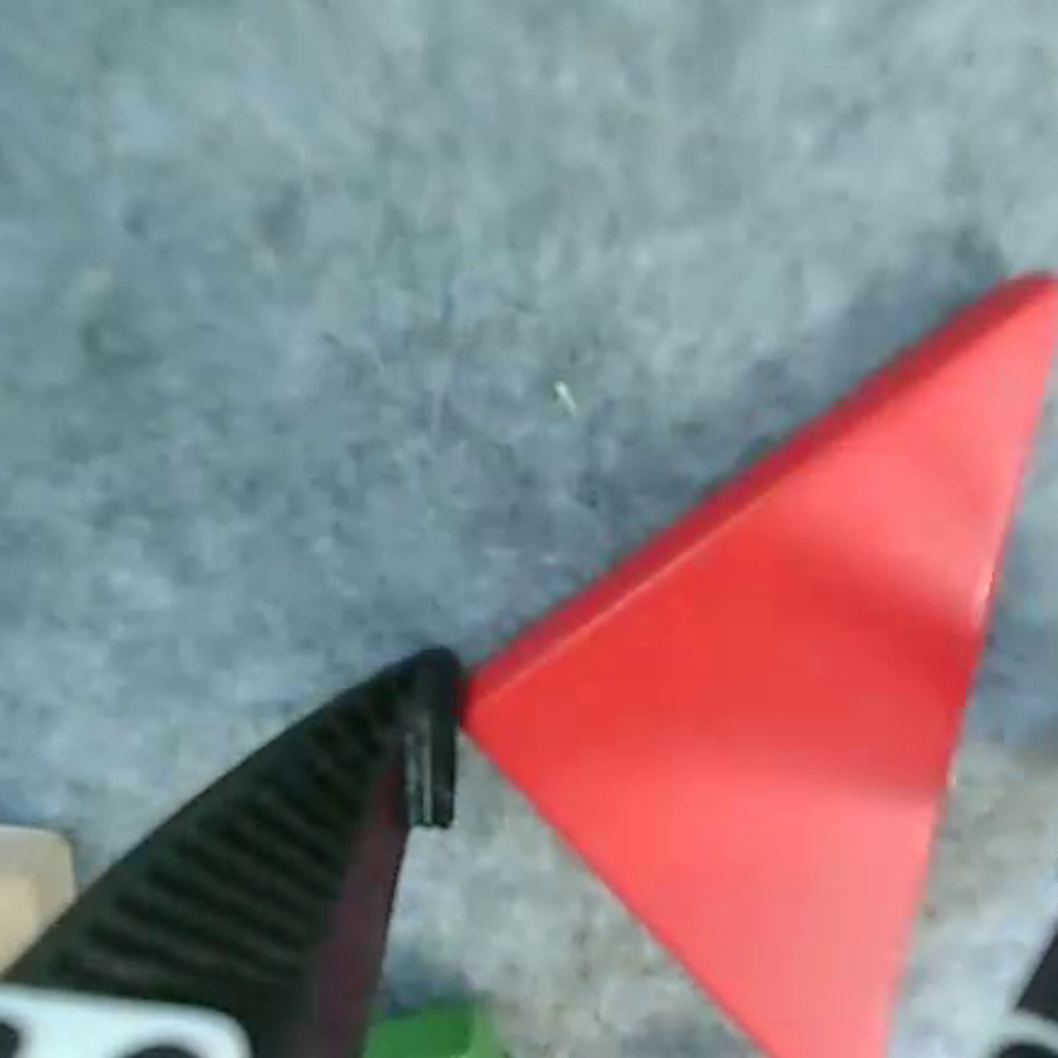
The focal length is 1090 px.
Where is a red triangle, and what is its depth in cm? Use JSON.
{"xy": [733, 718], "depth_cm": 11.1}
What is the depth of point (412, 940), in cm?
12.9
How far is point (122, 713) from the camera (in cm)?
12.2
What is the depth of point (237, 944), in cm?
8.2
